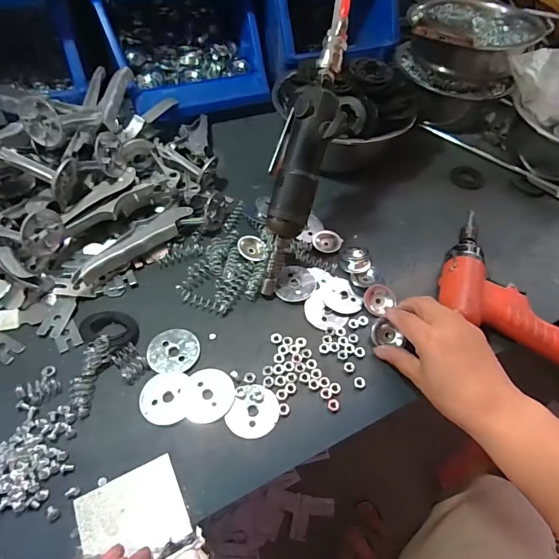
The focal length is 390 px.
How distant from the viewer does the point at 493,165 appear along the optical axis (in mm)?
558

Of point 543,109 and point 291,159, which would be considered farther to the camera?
point 543,109

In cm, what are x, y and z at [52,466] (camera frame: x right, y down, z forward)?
(-17.6, 14.5, 30.4)

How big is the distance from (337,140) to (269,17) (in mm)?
249

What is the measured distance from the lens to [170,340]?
371 mm

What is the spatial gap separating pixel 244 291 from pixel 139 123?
24.7 centimetres

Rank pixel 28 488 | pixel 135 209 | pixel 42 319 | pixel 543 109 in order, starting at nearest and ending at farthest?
pixel 28 488
pixel 42 319
pixel 135 209
pixel 543 109

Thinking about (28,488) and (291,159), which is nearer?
(28,488)

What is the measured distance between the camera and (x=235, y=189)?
0.512 meters

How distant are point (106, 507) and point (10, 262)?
23.4 cm

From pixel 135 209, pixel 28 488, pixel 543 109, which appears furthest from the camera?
pixel 543 109

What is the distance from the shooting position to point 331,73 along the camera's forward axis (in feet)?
1.186

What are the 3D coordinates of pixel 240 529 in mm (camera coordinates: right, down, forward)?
(-76, 495, 755)

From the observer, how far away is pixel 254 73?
583 millimetres

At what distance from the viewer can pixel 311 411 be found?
1.106ft

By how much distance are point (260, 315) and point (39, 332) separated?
0.674ft

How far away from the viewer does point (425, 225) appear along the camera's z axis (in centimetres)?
47.5

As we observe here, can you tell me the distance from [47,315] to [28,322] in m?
0.017

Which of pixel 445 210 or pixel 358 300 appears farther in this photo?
pixel 445 210

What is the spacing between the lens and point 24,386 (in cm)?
33.5

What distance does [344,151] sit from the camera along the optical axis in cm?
50.4

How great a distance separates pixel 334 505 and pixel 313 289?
592 millimetres

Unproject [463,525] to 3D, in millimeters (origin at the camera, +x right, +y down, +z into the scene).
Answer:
(221, 295, 446)
